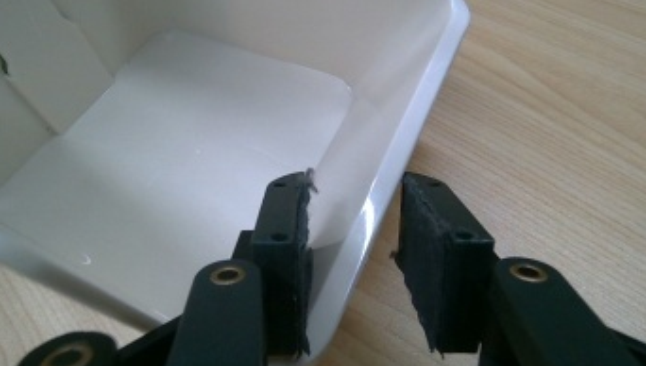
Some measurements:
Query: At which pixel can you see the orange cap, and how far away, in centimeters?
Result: Orange cap not found
Query: Point to the tray, then give the depth in centimeters.
Result: [176, 140], 18.2 cm
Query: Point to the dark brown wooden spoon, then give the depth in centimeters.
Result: Not visible
